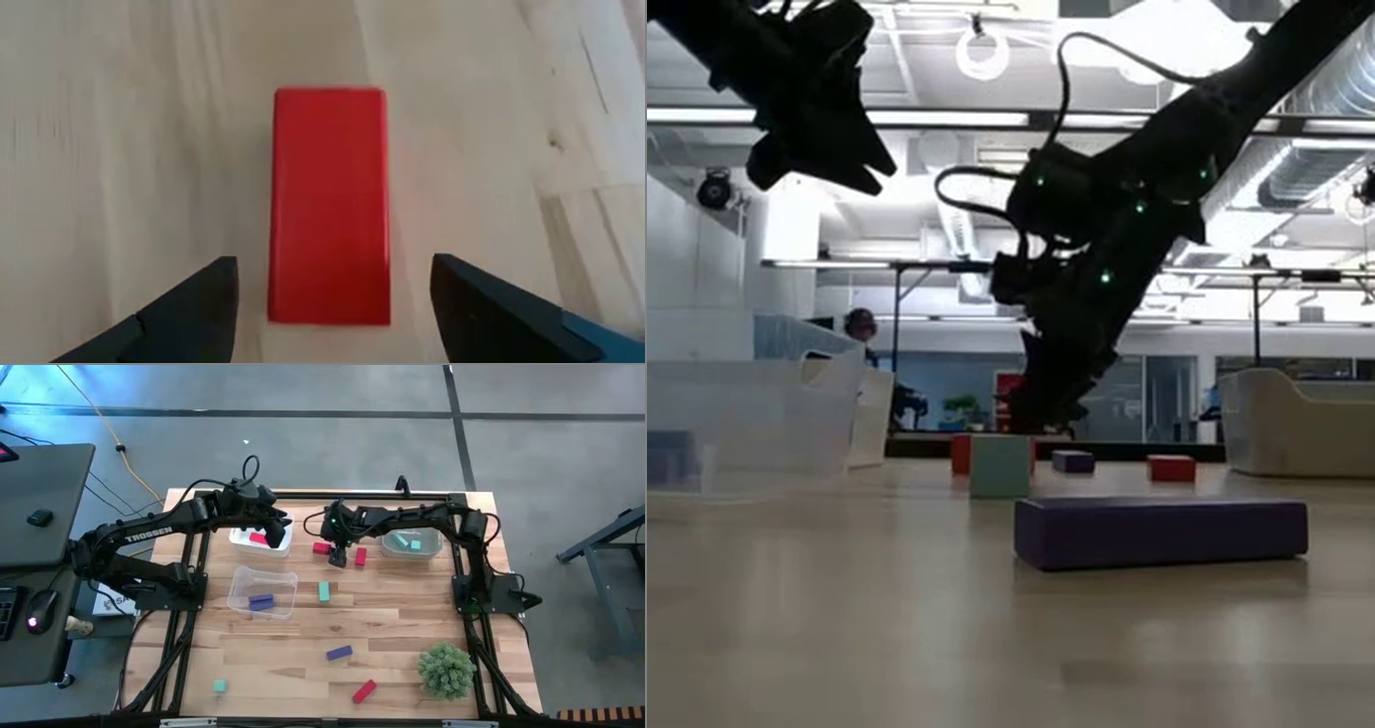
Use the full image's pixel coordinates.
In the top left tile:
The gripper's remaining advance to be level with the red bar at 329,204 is 0.4 inches.
